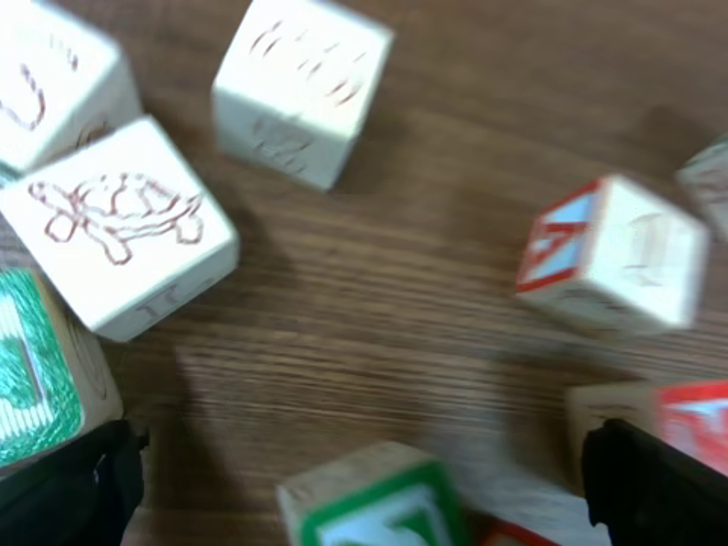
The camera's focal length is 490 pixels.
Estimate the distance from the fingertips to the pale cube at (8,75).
About 9.5 centimeters
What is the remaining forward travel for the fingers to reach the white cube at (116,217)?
About 1.2 centimeters
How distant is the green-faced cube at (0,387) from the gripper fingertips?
About 6.3 centimeters
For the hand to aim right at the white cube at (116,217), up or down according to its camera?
Up
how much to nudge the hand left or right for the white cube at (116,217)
4.4 centimeters left
